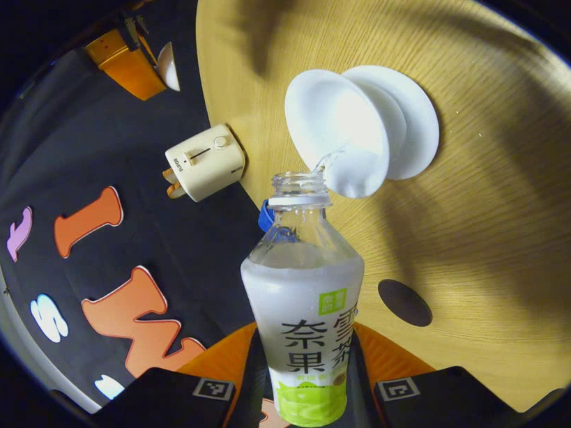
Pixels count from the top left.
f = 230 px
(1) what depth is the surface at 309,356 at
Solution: about 3.3 inches
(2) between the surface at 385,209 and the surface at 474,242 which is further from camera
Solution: the surface at 385,209
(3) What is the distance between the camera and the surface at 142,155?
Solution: about 21.1 inches
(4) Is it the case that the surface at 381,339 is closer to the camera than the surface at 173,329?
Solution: yes
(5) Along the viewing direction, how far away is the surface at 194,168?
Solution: about 17.3 inches
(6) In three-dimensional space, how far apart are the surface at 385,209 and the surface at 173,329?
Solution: about 23.7 inches
